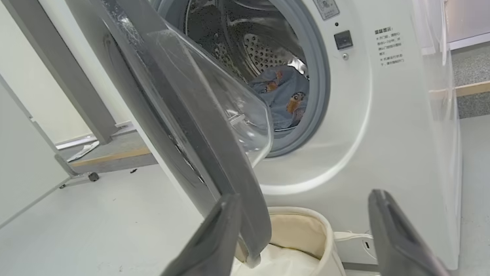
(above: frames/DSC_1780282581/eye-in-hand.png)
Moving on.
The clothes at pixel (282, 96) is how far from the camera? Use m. 0.67 m
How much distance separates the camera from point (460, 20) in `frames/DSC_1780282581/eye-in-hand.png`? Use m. 1.12 m
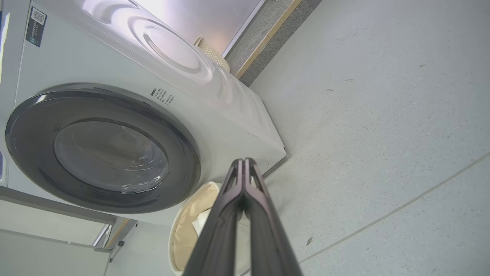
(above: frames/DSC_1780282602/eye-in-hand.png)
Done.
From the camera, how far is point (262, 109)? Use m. 0.81 m
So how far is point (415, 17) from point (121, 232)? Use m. 2.59 m
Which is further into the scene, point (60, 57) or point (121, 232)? Point (121, 232)
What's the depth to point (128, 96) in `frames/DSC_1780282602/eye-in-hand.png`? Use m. 0.41 m
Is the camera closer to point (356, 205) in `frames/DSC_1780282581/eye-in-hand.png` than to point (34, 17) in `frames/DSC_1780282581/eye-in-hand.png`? Yep
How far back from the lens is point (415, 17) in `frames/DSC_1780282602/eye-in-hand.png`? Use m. 0.52 m
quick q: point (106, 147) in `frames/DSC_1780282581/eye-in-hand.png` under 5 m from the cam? Yep
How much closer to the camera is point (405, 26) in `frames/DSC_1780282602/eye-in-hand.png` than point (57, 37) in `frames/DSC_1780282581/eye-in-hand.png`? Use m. 1.53 m
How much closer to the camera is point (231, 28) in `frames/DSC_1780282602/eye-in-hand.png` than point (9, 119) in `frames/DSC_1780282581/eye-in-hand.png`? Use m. 0.85 m
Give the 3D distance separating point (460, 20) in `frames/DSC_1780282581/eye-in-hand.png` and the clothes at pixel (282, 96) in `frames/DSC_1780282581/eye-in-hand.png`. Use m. 0.94 m
